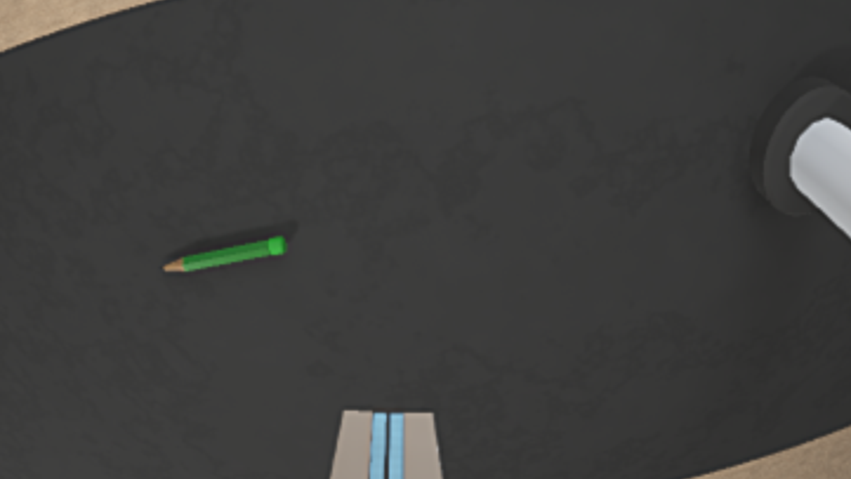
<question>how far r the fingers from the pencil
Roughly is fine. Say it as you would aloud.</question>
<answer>twenty-three centimetres</answer>
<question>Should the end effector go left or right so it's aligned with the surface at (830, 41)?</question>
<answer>right</answer>
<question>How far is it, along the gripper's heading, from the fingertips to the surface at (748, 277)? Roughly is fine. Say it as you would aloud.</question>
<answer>twenty-one centimetres</answer>
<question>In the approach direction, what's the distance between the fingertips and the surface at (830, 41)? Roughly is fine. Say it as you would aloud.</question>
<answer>twenty centimetres</answer>
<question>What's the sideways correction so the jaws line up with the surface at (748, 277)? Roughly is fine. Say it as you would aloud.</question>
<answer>right: twenty-six centimetres</answer>
